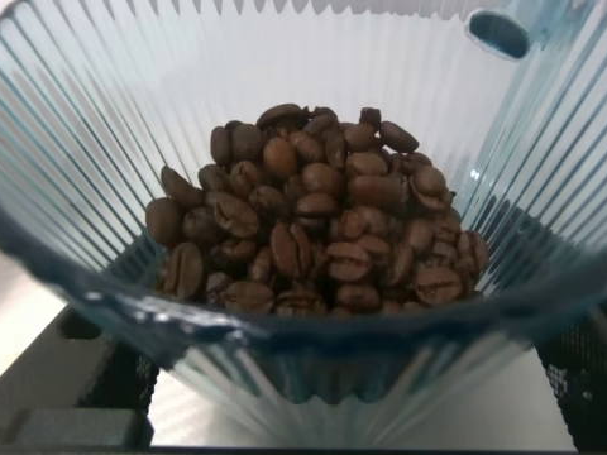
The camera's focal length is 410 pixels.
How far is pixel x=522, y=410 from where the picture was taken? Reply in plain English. It's 0.125 metres away.
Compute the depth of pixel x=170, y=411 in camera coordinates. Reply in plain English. I'd say 0.127 metres.
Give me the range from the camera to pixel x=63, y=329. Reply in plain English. Approximately 0.079 metres.
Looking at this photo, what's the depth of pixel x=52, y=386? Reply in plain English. Close to 0.070 metres.
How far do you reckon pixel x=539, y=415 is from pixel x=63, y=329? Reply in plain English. Approximately 0.133 metres.
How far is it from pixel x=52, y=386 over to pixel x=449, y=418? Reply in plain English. It comes to 0.108 metres.
